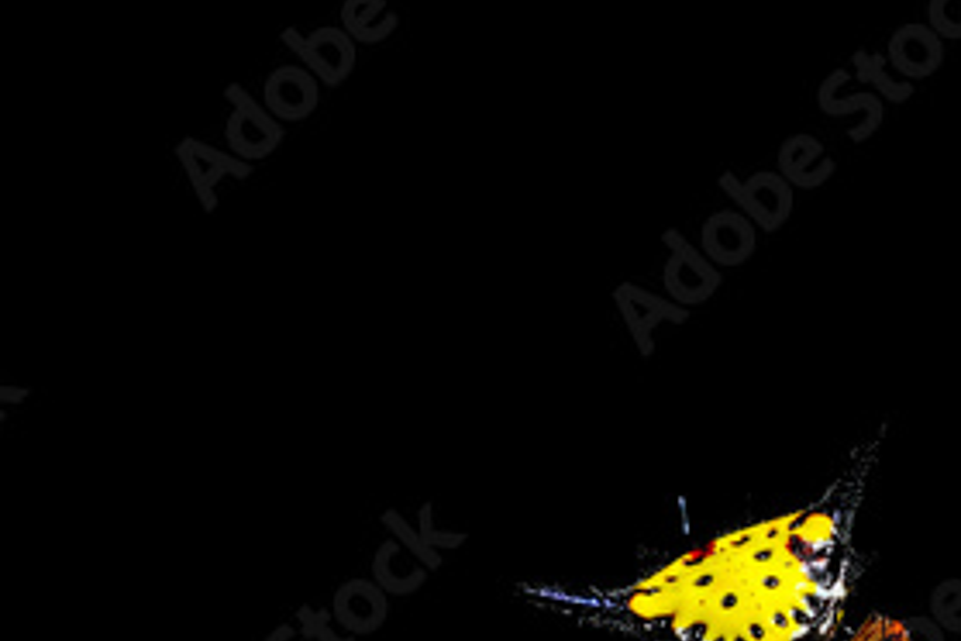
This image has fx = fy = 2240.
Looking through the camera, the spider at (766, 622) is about 2.9 in away.
